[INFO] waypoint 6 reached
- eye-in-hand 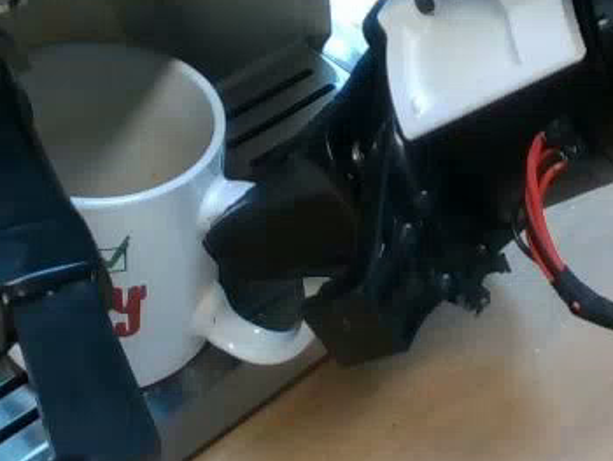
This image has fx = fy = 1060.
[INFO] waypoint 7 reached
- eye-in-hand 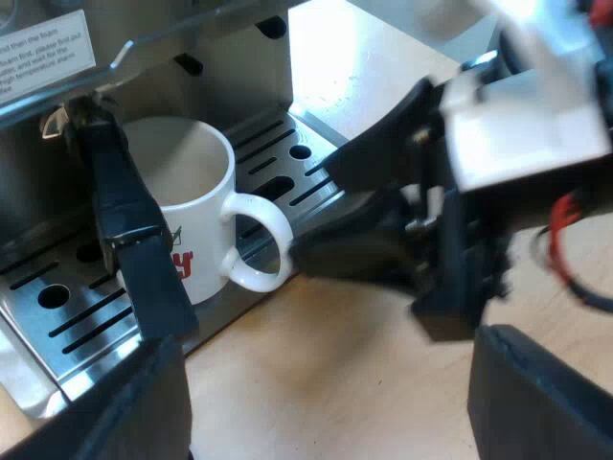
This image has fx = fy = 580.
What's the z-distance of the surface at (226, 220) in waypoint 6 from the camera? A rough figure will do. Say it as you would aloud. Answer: thirty-two centimetres
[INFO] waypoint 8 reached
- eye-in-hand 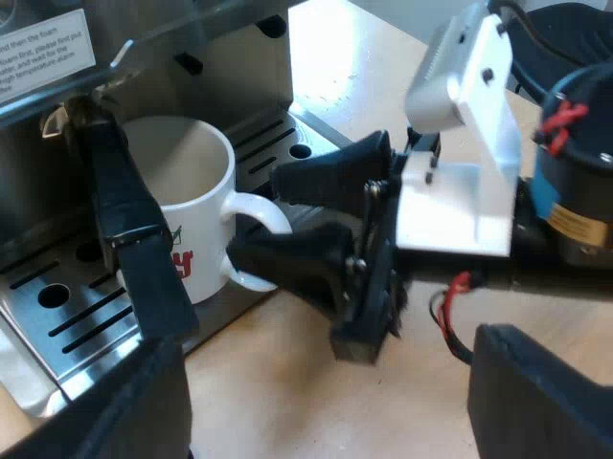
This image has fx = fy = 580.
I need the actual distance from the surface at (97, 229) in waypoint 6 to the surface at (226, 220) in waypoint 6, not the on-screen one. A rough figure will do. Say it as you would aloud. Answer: four centimetres
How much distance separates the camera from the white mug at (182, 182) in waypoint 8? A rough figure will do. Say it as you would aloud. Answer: thirty-seven centimetres
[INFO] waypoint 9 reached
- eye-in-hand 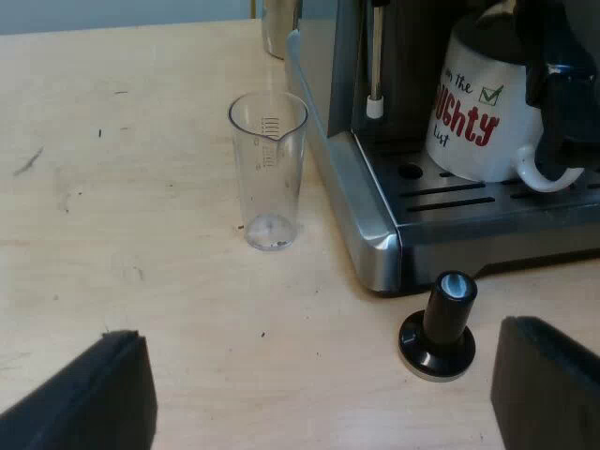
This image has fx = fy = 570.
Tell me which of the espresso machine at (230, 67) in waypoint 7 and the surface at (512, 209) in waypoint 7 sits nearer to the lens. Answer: the surface at (512, 209) in waypoint 7
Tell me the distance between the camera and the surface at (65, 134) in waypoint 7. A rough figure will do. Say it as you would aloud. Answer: twenty-eight centimetres
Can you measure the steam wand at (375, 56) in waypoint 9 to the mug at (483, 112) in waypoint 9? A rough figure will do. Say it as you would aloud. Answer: eight centimetres
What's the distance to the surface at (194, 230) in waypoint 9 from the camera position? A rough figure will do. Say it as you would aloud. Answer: forty-five centimetres
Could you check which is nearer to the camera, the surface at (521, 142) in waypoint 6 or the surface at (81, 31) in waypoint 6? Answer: the surface at (521, 142) in waypoint 6
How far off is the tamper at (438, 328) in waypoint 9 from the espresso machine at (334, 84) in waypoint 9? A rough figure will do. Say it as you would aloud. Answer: twenty centimetres
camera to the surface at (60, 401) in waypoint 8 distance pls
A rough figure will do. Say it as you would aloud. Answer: thirty-three centimetres
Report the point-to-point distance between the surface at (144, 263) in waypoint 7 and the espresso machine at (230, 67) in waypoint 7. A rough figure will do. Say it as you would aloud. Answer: twenty-six centimetres
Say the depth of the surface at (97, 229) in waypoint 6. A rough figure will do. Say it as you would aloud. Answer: thirty-two centimetres
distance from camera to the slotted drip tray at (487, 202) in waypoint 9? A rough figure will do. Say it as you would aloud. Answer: forty-one centimetres
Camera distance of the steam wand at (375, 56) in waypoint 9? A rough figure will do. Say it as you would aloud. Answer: forty centimetres
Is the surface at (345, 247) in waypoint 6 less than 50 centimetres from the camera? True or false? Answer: true
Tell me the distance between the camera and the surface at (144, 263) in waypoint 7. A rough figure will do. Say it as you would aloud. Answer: twenty-three centimetres
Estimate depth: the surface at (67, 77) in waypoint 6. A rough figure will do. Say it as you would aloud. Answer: thirty-seven centimetres
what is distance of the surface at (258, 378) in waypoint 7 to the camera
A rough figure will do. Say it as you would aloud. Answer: forty-one centimetres
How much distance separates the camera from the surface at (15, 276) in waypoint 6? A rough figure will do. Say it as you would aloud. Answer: twenty-three centimetres
